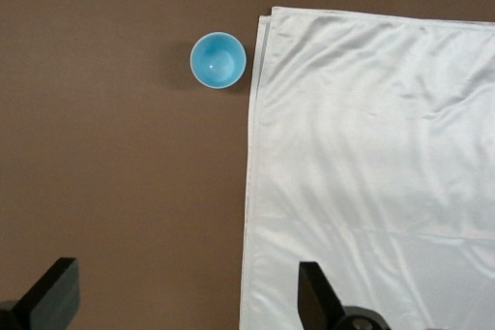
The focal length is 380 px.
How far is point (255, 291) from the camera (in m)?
0.63
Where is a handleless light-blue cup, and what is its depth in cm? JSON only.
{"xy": [217, 55], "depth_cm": 58.6}
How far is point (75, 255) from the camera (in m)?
0.63
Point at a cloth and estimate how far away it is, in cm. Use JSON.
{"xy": [382, 176], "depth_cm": 60.9}
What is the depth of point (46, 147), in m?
0.61
